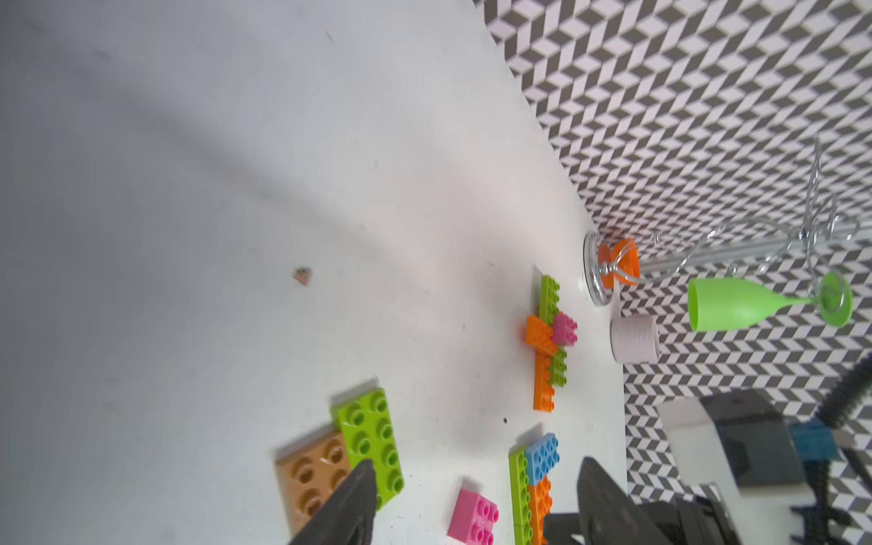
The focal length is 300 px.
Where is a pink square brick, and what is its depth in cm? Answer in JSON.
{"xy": [477, 513], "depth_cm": 24.4}
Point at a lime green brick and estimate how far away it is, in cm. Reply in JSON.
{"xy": [361, 418], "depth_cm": 18.0}
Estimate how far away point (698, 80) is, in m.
0.433
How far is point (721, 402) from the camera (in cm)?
14.4
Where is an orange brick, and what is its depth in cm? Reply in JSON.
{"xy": [540, 334], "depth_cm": 36.8}
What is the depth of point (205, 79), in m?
0.149
